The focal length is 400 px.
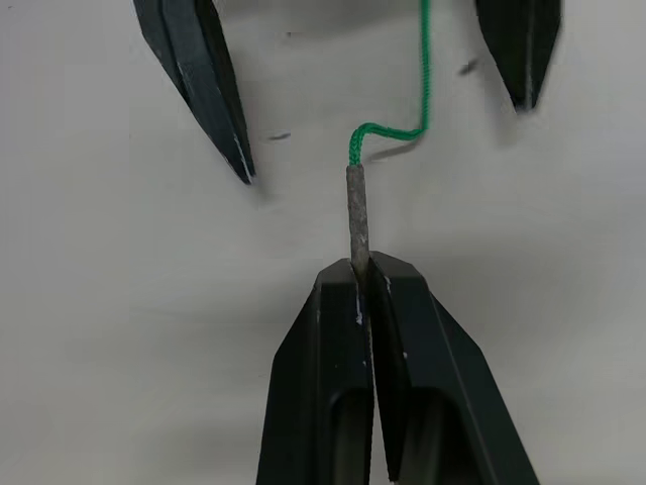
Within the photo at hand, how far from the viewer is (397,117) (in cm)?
11.6

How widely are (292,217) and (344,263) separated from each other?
2.9 centimetres

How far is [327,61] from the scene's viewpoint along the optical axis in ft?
0.393

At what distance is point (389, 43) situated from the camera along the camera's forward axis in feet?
0.393

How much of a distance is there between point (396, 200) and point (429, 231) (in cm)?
1.2

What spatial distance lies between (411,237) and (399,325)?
44 millimetres

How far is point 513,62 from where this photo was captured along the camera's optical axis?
0.101 meters

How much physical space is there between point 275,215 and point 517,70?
2.92 inches

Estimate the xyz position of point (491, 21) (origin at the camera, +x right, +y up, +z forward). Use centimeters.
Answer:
(4.5, 5.9, 10.5)

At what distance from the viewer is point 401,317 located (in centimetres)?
6.7

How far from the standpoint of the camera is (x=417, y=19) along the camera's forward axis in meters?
0.120

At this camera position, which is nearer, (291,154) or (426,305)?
(426,305)

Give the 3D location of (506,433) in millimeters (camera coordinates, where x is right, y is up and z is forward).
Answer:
(26, -28, 57)

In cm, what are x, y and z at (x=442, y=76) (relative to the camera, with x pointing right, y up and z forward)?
(3.5, 4.8, 11.5)

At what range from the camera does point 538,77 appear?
9.8cm

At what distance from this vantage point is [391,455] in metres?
0.067

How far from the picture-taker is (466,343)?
0.068m

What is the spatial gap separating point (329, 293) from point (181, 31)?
0.072 m

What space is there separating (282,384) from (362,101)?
86 millimetres

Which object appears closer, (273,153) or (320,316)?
(320,316)
